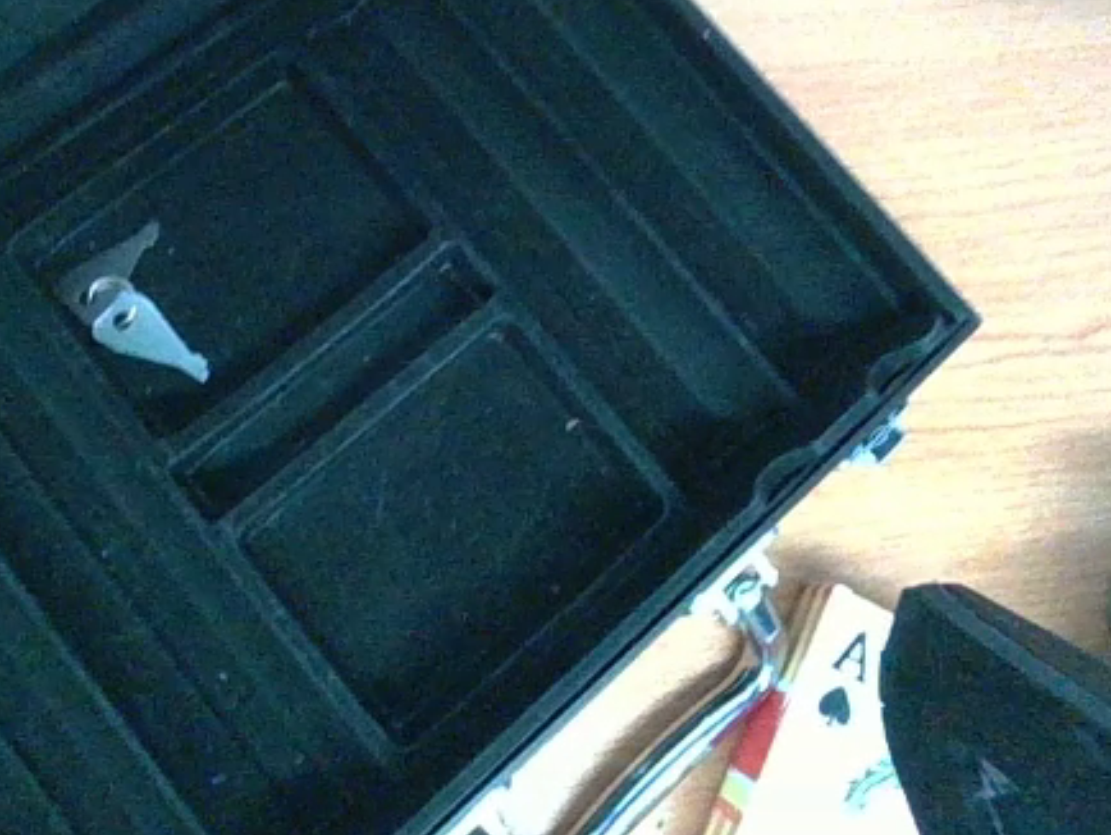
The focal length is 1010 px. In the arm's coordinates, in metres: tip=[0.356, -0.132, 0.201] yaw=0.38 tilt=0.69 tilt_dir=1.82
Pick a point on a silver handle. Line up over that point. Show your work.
Silver handle: pixel (666, 762)
Going straight down, the gripper lands at: (356, 578)
Error right in the image: about 0.084 m
Error up in the image: about -0.046 m
Image right, in the arm's axes = (cos(yaw), sin(yaw)) = (cos(0.38), sin(0.38)) = (0.929, 0.371)
Image up, in the arm's axes = (-sin(yaw), cos(yaw)) = (-0.371, 0.929)
Move = error right * image right + error up * image up = 0.084 * (0.929, 0.371) + (-0.046) * (-0.371, 0.929) = (0.095, -0.012) m
Target = tip + move = (0.356, -0.132) + (0.095, -0.012) = (0.451, -0.144) m
Length of the move = sqrt(0.095^2 + (-0.012)^2) = 0.096 m
Lined up before the move (within 0.02 m)? 0.096 >= 0.02, so no
